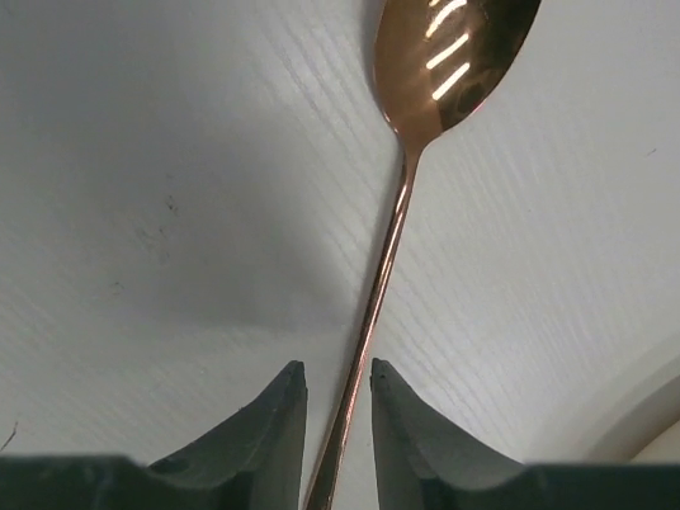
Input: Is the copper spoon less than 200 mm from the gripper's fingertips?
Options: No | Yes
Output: Yes
